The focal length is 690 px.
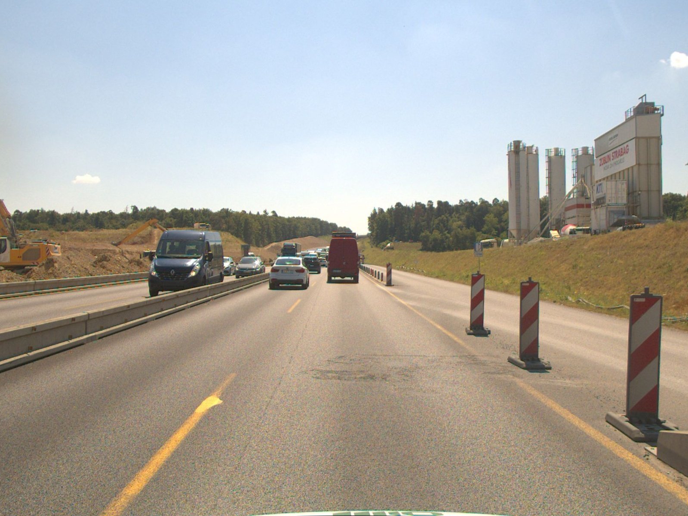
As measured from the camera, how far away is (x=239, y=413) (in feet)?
22.7

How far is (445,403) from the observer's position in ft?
24.1

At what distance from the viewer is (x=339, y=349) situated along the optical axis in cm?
1175

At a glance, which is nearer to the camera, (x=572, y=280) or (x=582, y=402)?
(x=582, y=402)

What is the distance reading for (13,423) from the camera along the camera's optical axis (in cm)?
630

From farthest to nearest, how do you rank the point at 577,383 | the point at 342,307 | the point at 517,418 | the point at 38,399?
the point at 342,307 → the point at 577,383 → the point at 38,399 → the point at 517,418

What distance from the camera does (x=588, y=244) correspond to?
41.6 metres

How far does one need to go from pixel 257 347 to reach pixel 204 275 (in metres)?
15.0

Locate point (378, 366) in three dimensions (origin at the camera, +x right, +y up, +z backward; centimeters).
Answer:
(49, -148, -992)

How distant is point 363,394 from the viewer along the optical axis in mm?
7812

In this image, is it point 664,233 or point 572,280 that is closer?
point 664,233

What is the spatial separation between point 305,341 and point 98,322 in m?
3.85

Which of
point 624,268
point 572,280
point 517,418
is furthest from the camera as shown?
point 572,280

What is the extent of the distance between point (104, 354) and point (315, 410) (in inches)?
198

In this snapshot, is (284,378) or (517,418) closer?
(517,418)

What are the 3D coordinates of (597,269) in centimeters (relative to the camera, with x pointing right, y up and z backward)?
(1261, -53, -3448)

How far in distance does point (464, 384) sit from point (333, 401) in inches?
78.1

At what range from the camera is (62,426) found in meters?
6.25

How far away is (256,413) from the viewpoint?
686cm

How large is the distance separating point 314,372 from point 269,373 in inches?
25.1

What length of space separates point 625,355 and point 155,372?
7427mm

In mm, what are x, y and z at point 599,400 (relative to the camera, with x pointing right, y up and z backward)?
(2769, -1479, -7511)

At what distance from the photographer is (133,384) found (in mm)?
8396
